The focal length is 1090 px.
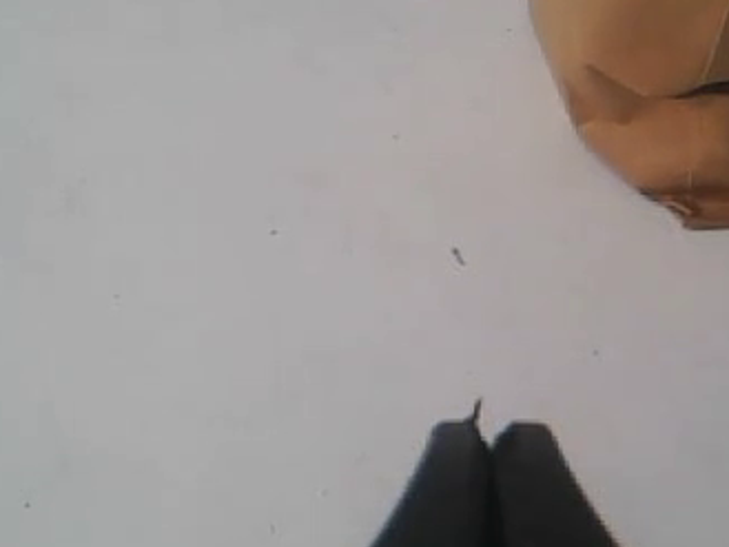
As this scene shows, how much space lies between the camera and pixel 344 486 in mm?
274

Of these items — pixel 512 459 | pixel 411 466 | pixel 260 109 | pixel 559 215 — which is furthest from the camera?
pixel 260 109

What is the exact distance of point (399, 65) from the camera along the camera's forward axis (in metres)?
0.394

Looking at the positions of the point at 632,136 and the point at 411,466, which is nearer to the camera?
the point at 411,466

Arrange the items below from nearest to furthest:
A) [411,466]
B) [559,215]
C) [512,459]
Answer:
[512,459] < [411,466] < [559,215]

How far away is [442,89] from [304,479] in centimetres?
16.3

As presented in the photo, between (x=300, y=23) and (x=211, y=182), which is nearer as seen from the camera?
(x=211, y=182)

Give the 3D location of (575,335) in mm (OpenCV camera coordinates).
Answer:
(59, 18, 303)

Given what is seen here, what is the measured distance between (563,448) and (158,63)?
0.210m

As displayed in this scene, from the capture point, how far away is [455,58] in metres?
0.396

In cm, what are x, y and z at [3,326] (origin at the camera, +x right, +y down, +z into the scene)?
(-9.8, 1.4, 31.3)

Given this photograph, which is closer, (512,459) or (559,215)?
(512,459)

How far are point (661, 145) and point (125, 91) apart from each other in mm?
184

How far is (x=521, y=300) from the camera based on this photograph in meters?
0.313

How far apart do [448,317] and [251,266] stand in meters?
0.061

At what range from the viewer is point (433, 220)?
0.337 metres

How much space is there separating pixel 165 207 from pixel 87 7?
117mm

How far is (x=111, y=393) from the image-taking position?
0.296 m

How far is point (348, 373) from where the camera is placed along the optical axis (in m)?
0.297

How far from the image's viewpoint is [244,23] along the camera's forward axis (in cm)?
41.3

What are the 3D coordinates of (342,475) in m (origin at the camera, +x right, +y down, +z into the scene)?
(-0.005, 0.050, 0.276)

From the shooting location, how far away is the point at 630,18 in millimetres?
303

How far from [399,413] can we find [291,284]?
2.20 inches
